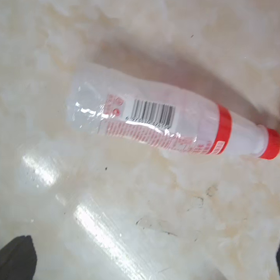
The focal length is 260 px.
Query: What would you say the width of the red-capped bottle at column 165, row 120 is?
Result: 2.0 in
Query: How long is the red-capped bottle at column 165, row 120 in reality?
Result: 8.0 in
